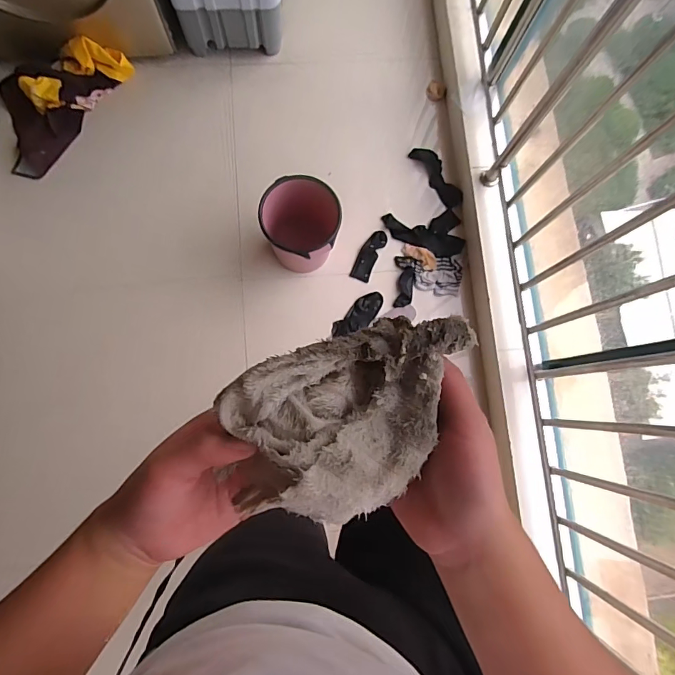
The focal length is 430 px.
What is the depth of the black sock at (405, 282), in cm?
141.1
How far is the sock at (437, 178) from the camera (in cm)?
143.6
